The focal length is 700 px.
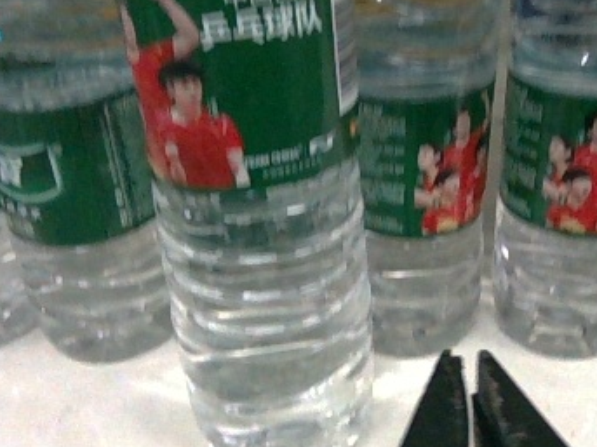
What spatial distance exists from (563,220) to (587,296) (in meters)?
0.040

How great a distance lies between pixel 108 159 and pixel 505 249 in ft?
0.505

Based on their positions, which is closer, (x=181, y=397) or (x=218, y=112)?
(x=218, y=112)

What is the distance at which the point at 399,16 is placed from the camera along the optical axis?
8.53 inches

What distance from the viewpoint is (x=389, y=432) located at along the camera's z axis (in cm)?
25.6

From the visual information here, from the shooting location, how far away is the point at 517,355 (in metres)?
0.283

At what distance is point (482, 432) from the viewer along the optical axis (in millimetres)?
83

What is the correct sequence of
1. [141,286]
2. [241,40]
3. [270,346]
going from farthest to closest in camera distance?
[141,286] > [270,346] > [241,40]

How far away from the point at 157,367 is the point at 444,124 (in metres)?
0.157

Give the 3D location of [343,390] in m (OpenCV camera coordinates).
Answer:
(0.016, 0.056, 0.234)

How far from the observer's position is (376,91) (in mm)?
226

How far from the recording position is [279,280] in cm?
19.7

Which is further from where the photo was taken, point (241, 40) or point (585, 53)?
point (585, 53)

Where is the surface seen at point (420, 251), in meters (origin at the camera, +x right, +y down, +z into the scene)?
(0.046, 0.011, 0.256)

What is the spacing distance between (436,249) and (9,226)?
0.523 feet

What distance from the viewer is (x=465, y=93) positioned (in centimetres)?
22.8

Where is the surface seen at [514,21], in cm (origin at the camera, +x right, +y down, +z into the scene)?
(7.2, -6.8, 22.5)

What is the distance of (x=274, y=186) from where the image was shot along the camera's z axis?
0.176 m

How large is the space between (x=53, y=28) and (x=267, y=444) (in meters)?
0.153

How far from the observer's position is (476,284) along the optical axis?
0.932ft

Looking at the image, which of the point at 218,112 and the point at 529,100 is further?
the point at 529,100

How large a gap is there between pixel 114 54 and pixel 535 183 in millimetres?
152

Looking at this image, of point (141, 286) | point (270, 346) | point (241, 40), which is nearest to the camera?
point (241, 40)
